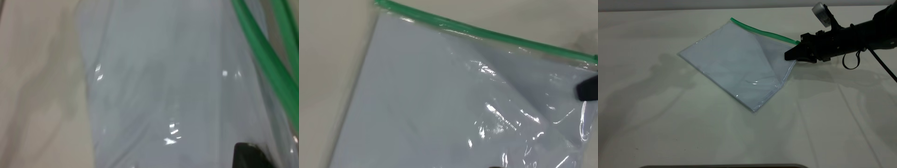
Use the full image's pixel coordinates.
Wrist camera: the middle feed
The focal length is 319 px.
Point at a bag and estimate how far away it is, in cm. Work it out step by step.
Location: (438, 114)
Edge pixels: (353, 89), (585, 143)
Apparent size = √((585 - 353)² + (143 - 89)²) = 238 px
Physical size ≈ 29.8 cm
Distance from the camera = focal length · physical size / apparent size = 319 · 29.8 / 238 = 39.9 cm
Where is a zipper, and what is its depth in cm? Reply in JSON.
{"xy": [474, 28], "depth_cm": 42.1}
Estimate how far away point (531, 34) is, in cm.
44.4
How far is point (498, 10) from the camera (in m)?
0.441
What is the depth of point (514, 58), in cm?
42.1
